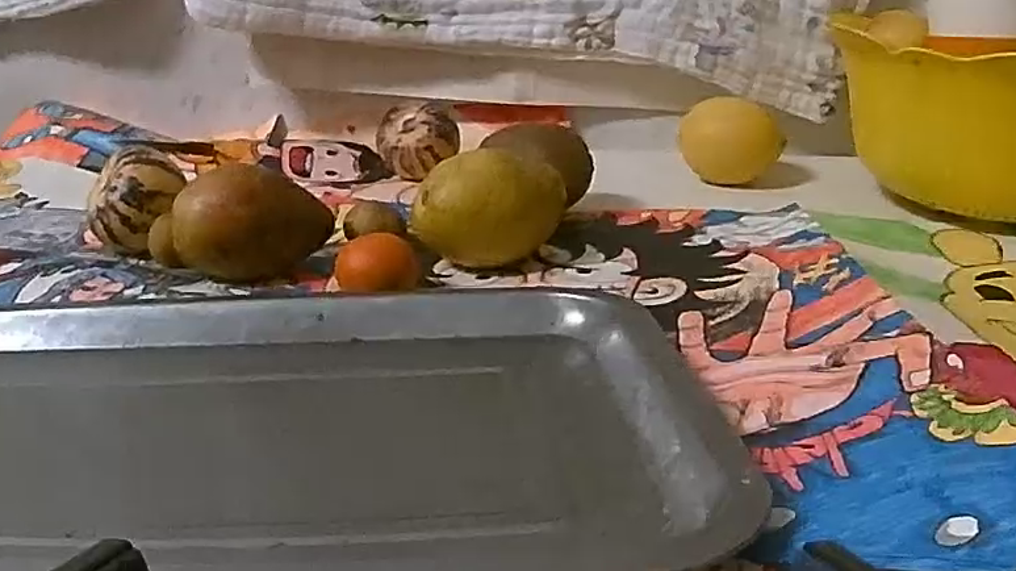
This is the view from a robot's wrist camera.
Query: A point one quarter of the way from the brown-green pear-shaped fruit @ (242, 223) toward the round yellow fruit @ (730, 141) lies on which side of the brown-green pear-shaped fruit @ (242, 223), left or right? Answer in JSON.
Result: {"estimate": "right"}
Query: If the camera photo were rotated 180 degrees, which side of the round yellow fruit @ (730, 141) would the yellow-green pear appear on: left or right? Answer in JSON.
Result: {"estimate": "right"}
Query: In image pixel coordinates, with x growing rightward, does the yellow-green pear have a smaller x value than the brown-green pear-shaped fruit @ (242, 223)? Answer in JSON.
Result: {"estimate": "no"}
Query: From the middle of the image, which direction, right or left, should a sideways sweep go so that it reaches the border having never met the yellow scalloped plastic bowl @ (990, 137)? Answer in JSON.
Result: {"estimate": "left"}
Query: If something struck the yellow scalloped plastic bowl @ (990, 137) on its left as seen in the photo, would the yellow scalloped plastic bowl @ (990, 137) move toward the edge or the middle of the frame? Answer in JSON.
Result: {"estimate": "the edge"}
